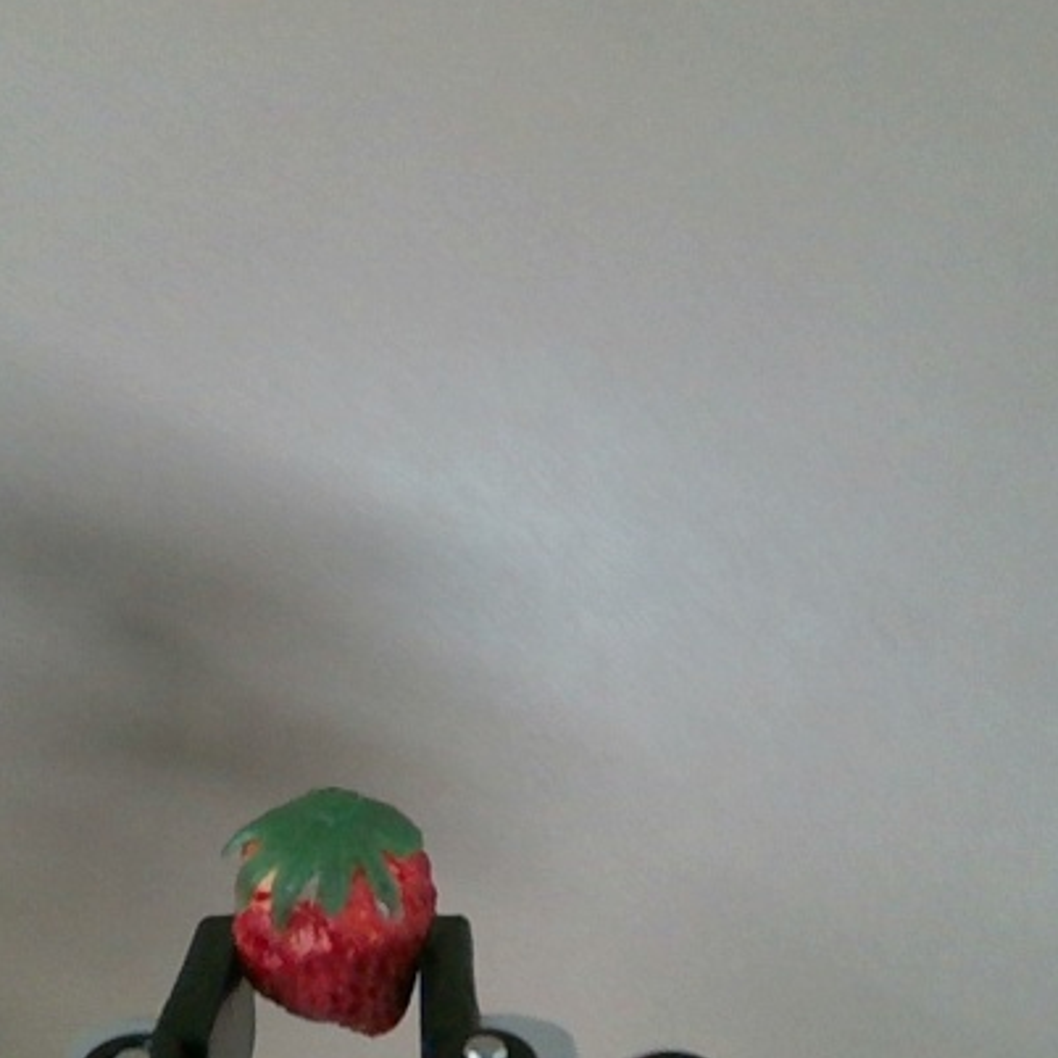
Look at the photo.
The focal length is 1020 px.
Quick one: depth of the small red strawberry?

Around 13.9cm.

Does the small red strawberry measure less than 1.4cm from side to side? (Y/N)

N.

